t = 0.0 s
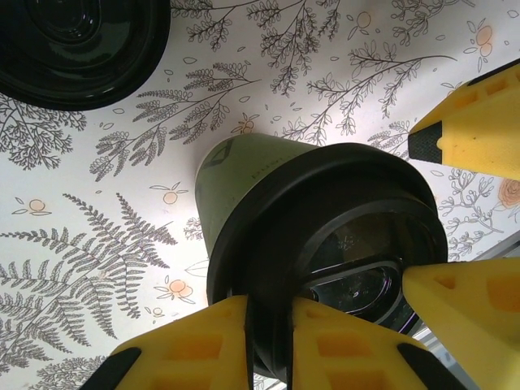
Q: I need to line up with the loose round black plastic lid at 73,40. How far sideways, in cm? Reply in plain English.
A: For the loose round black plastic lid at 73,40: 8.9 centimeters left.
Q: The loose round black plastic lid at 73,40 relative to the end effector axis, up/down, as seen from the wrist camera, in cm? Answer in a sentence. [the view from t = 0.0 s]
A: Go 7.3 centimeters up.
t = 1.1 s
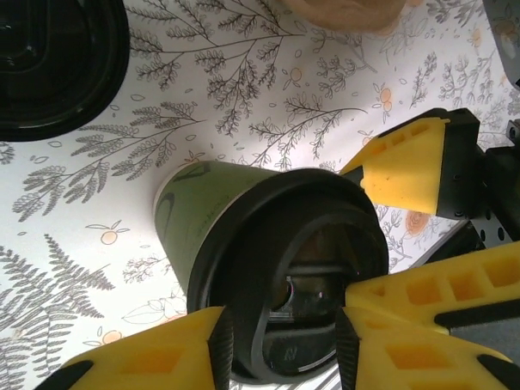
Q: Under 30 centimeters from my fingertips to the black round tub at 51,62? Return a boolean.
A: True
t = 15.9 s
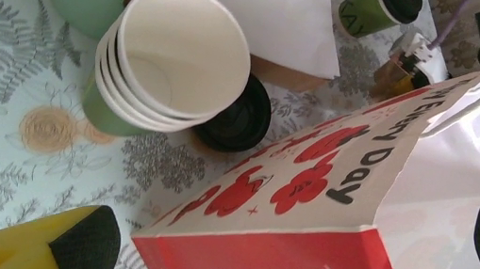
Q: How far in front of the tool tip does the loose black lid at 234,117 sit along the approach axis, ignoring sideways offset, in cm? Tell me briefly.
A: The loose black lid at 234,117: 27.7 centimeters.
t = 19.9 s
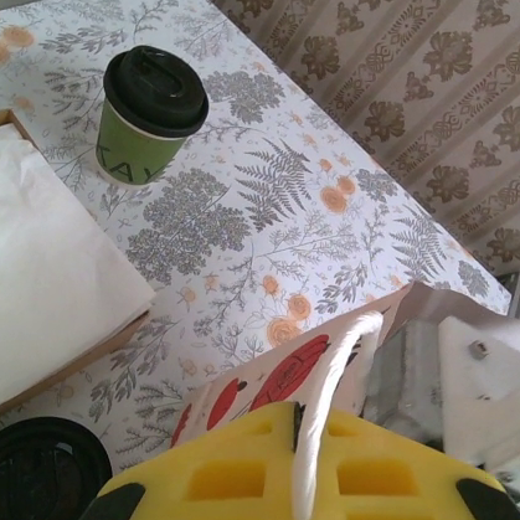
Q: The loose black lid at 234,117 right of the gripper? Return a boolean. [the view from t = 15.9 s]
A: False
